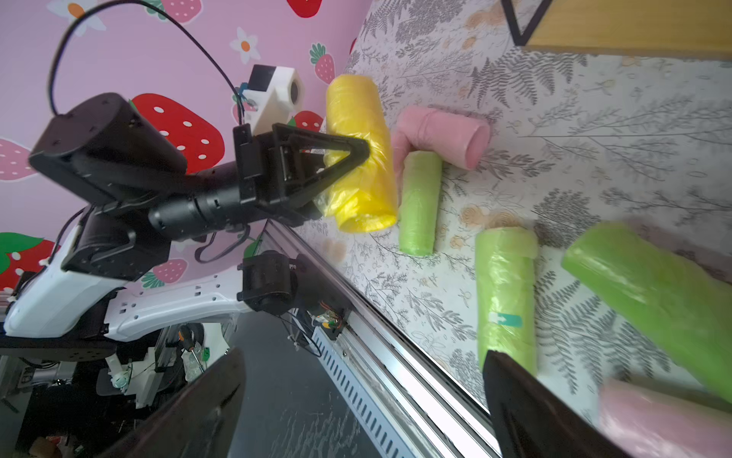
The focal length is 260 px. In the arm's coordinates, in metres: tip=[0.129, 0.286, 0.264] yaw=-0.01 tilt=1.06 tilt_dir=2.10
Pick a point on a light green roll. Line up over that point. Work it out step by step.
Light green roll: pixel (423, 163)
Going straight down, the gripper lands at: (516, 351)
Offset right in the picture ≈ -0.072 m
Offset up in the picture ≈ 0.223 m
Picture right, in the arm's axes = (cos(yaw), sin(yaw)) = (cos(-0.01), sin(-0.01)) = (1.000, -0.010)
Picture up, in the arm's axes = (-sin(yaw), cos(yaw)) = (0.010, 1.000)
Move = offset right × picture right + offset up × picture up = -0.072 × (1.000, -0.010) + 0.223 × (0.010, 1.000) = (-0.070, 0.224) m
Goal = tip + move = (0.129, 0.286) + (-0.070, 0.224) = (0.059, 0.510) m
Distance to move = √((-0.070)² + 0.224²) = 0.235 m
Already lined up (within 0.02 m)? 0.235 ≥ 0.02, so no
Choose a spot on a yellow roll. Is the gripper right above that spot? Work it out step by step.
Yellow roll: pixel (362, 196)
Going straight down, the gripper lands at: (516, 351)
Offset right in the picture ≈ -0.047 m
Offset up in the picture ≈ 0.105 m
Picture right, in the arm's axes = (cos(yaw), sin(yaw)) = (cos(-0.01), sin(-0.01)) = (1.000, -0.010)
Picture up, in the arm's axes = (-sin(yaw), cos(yaw)) = (0.010, 1.000)
Move = offset right × picture right + offset up × picture up = -0.047 × (1.000, -0.010) + 0.105 × (0.010, 1.000) = (-0.046, 0.105) m
Goal = tip + move = (0.129, 0.286) + (-0.046, 0.105) = (0.083, 0.391) m
Distance to move = √((-0.046)² + 0.105²) = 0.115 m
Lined up (within 0.02 m)? 0.115 ≥ 0.02, so no
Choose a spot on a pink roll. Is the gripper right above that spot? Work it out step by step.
Pink roll: pixel (657, 425)
Going straight down, the gripper lands at: (516, 351)
Offset right in the picture ≈ 0.078 m
Offset up in the picture ≈ -0.041 m
Picture right, in the arm's axes = (cos(yaw), sin(yaw)) = (cos(-0.01), sin(-0.01)) = (1.000, -0.010)
Picture up, in the arm's axes = (-sin(yaw), cos(yaw)) = (0.010, 1.000)
Move = offset right × picture right + offset up × picture up = 0.078 × (1.000, -0.010) + (-0.041) × (0.010, 1.000) = (0.078, -0.042) m
Goal = tip + move = (0.129, 0.286) + (0.078, -0.042) = (0.207, 0.244) m
Distance to move = √(0.078² + (-0.042)²) = 0.089 m
Lined up (within 0.02 m)? 0.089 ≥ 0.02, so no
